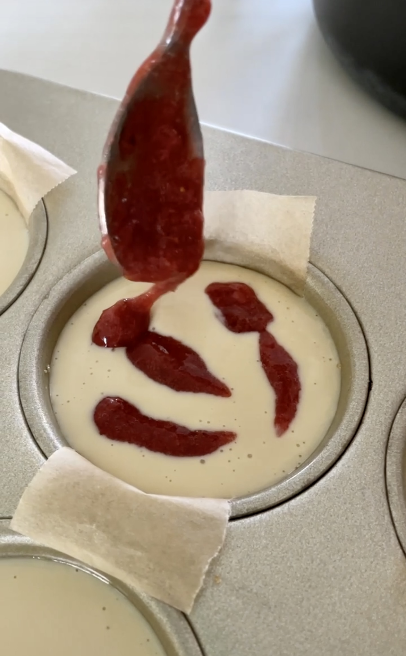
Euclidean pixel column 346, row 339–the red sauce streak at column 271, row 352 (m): 0.017
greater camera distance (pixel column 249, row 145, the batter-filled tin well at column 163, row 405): pixel column 249, row 145
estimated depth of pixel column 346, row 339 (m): 0.194
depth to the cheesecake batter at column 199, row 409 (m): 0.193
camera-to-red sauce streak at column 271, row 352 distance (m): 0.199
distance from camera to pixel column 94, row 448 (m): 0.188
